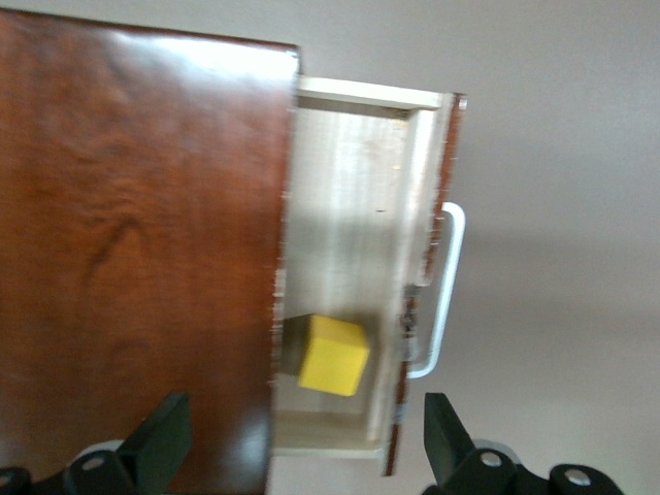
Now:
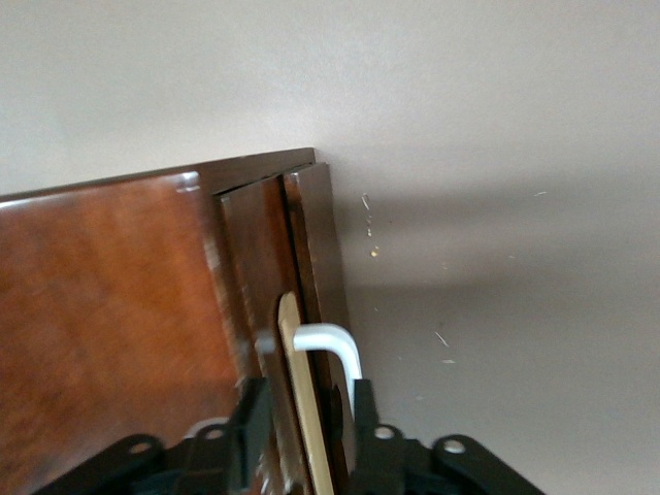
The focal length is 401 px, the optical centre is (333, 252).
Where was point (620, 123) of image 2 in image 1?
[504, 123]
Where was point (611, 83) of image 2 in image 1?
[503, 96]
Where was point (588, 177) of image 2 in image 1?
[479, 154]
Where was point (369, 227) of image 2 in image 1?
hidden
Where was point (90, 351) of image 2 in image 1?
[192, 141]
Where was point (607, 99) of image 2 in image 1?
[500, 106]
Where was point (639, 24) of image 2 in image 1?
[524, 65]
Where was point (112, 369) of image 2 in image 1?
[203, 157]
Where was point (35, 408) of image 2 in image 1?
[135, 176]
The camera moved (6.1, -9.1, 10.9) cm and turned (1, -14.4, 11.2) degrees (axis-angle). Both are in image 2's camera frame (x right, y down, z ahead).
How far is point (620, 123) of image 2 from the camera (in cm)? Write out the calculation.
Same point in image 1: (504, 123)
Lens distortion: small
With the camera's turn undone = (504, 123) rotated by (-1, 14.4, -11.2) degrees = (604, 67)
Disparity in y = 67 - 123 = -56 px
Pixels from centre = 67 - 252 = -185 px
Depth = (focal length * move down - pixels from centre * move ahead) / disparity = (401 * (-9.1) - (-185) * 10.9) / (-56) = (-3649.1 - (-2016.5)) / (-56) = -1632.6 / (-56) = 29.2 cm
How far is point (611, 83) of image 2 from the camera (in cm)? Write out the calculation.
Same point in image 1: (503, 96)
Lens distortion: small
With the camera's turn undone = (503, 96) rotated by (-1, 14.4, -11.2) degrees = (596, 37)
Disparity in y = 37 - 83 = -46 px
Pixels from centre = 37 - 252 = -215 px
Depth = (focal length * move down - pixels from centre * move ahead) / disparity = (401 * (-9.1) - (-215) * 10.9) / (-46) = (-3649.1 - (-2343.5)) / (-46) = -1305.6 / (-46) = 28.4 cm
